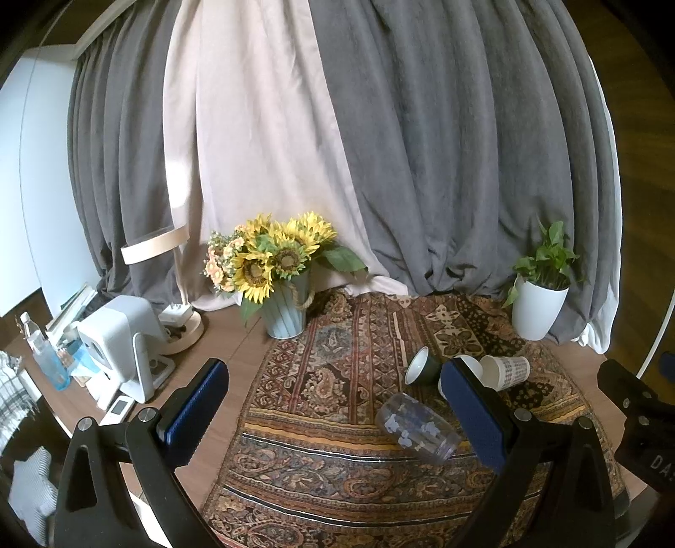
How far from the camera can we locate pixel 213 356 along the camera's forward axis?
0.543m

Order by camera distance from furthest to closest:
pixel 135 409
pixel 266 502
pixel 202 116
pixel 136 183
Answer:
pixel 136 183, pixel 202 116, pixel 135 409, pixel 266 502

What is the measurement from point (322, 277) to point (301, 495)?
1.650ft

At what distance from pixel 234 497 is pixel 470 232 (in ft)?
2.147

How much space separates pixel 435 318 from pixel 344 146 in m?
0.484

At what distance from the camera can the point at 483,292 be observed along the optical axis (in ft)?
2.009

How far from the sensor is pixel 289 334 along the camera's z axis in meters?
0.588

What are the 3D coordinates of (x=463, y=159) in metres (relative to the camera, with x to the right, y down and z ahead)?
(0.286, -0.281, 0.475)

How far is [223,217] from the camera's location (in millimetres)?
591

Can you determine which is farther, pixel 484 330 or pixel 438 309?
pixel 438 309

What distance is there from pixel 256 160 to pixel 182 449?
60.0cm

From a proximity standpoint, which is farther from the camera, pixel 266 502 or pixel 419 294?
pixel 419 294

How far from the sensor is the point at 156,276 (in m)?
0.746

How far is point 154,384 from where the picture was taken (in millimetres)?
425

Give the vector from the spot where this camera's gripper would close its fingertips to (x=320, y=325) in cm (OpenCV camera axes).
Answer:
(-3.3, 6.2, 50.3)

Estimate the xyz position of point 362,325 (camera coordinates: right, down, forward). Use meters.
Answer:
(0.068, 0.095, 0.622)

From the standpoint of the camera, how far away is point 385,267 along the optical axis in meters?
0.701

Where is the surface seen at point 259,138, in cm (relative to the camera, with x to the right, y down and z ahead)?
(-17.2, -34.1, 51.0)

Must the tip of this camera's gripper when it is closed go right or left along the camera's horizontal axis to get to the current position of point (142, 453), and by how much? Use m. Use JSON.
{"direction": "left", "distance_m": 0.053}

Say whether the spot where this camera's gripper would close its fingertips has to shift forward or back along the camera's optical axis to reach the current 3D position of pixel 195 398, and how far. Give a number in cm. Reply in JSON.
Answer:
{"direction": "back", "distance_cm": 5.4}

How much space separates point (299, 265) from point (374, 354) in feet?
0.794

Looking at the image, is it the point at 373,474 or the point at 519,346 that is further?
the point at 519,346

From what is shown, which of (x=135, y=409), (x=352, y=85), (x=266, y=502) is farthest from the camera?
(x=352, y=85)

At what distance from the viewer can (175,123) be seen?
1.596 ft

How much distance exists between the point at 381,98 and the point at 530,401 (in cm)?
64.8

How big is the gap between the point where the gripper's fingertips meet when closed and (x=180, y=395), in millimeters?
78

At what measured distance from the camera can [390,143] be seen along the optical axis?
457 mm
